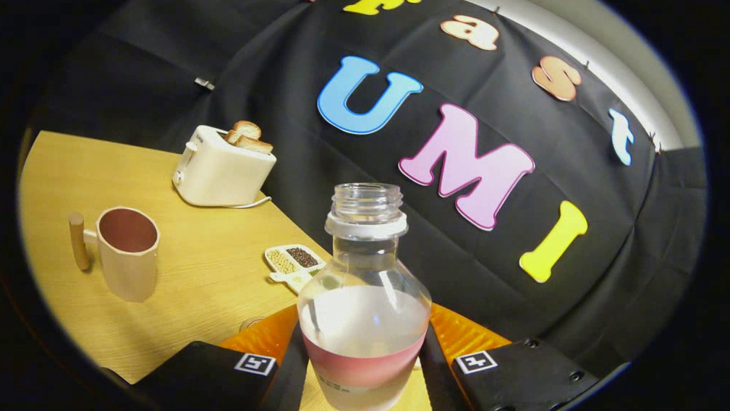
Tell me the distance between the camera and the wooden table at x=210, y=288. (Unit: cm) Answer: 27.3 cm
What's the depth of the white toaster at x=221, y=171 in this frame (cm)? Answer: 41.7 cm
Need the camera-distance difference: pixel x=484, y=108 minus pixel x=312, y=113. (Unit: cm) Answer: -13.4 cm
